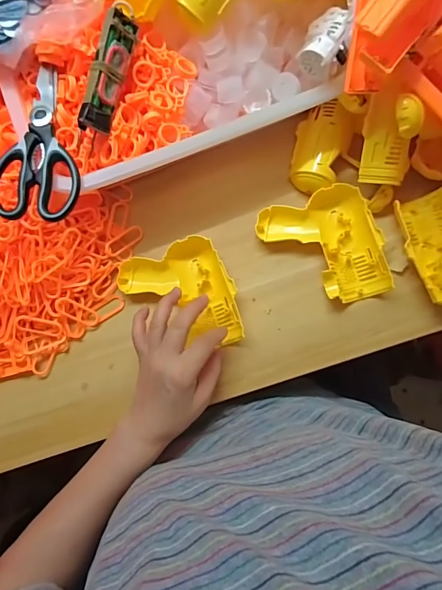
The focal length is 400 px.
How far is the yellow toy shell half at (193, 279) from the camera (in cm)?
46.5
